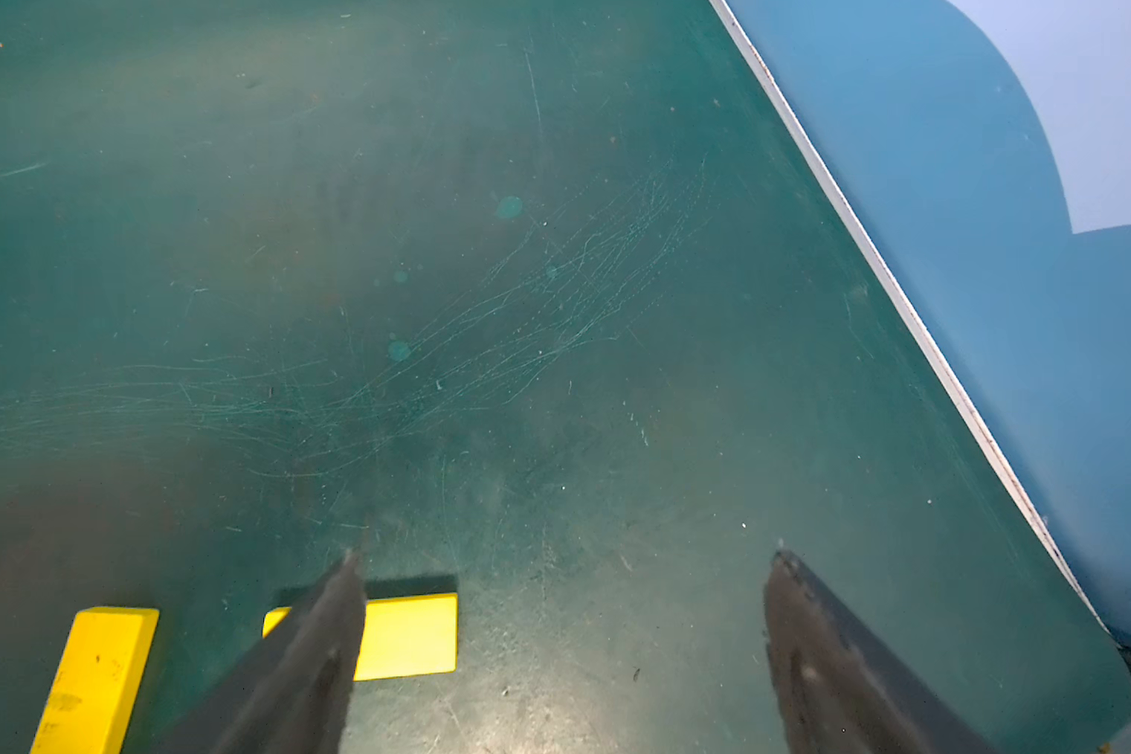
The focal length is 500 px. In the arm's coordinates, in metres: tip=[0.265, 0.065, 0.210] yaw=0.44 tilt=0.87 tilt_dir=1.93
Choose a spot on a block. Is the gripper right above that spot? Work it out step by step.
Block: pixel (75, 749)
Where the gripper would land: (520, 564)
Error right in the image ≈ -0.196 m
Error up in the image ≈ -0.071 m
Image right, in the arm's axes = (cos(yaw), sin(yaw)) = (cos(0.44), sin(0.44)) = (0.905, 0.426)
Image up, in the arm's axes = (-sin(yaw), cos(yaw)) = (-0.426, 0.905)
Move = error right × image right + error up × image up = -0.196 × (0.905, 0.426) + (-0.071) × (-0.426, 0.905) = (-0.147, -0.148) m
Target = tip + move = (0.265, 0.065) + (-0.147, -0.148) = (0.118, -0.083) m
Distance to move = √((-0.147)² + (-0.148)²) = 0.209 m
Lined up (within 0.02 m)? 0.209 ≥ 0.02, so no
